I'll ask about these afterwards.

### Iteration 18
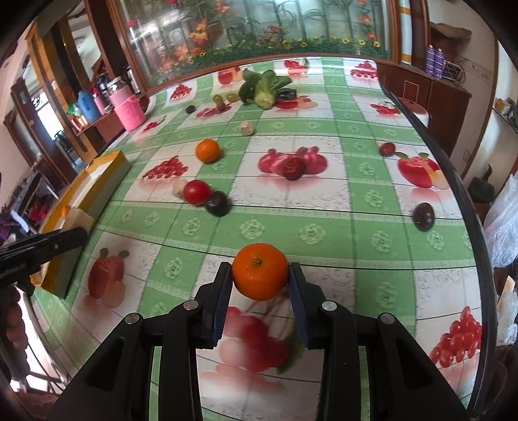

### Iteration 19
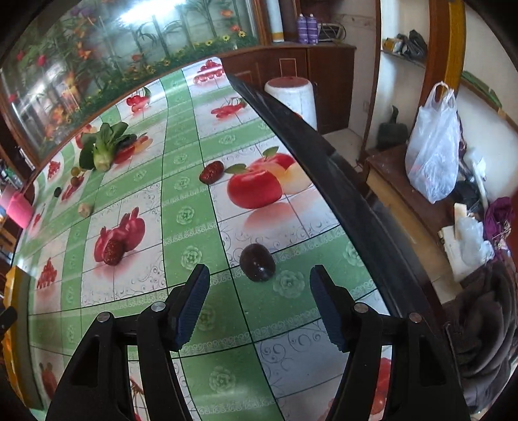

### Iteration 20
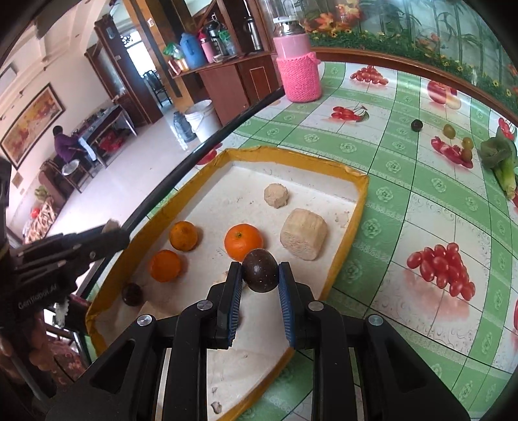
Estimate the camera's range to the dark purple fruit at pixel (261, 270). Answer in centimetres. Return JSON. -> {"answer_cm": 11.5}
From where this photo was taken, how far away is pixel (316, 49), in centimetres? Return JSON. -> {"answer_cm": 81.1}
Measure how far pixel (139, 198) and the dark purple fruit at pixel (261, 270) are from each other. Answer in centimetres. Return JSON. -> {"answer_cm": 194.5}
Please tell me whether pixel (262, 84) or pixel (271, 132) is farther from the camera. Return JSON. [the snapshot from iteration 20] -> {"answer": "pixel (262, 84)"}
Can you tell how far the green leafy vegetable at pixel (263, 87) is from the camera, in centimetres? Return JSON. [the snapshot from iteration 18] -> {"answer_cm": 34.3}
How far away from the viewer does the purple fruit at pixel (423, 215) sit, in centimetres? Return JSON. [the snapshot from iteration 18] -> {"answer_cm": 14.2}
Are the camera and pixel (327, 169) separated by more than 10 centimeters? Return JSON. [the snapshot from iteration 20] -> {"answer": true}
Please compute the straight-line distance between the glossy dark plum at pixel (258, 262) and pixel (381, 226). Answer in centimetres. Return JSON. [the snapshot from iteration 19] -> {"answer_cm": 10.7}
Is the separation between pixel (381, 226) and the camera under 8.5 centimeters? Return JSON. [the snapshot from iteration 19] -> {"answer": false}
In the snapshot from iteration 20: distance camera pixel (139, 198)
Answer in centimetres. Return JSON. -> {"answer_cm": 167.9}
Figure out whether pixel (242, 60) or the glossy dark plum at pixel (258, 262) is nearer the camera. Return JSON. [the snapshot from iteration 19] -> {"answer": "glossy dark plum at pixel (258, 262)"}
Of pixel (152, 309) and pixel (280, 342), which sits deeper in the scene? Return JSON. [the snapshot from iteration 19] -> {"answer": "pixel (280, 342)"}
